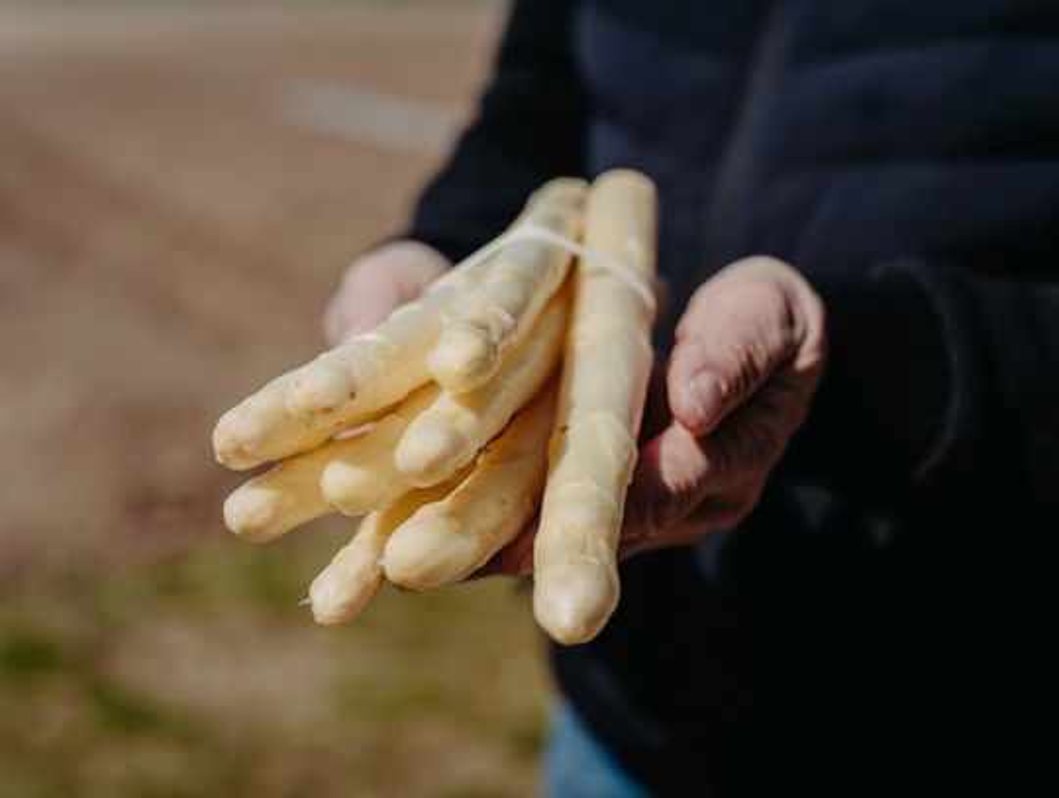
0.06 m wide hole, the bundle of white asparagus pass or not
Return a boolean.
false
How wide do my fingers need to spread to hold the white rubber band?
0.004 m
Give the depth of the bundle of white asparagus relative to the camera.
0.609 m
please estimate depth for the white rubber band
0.727 m
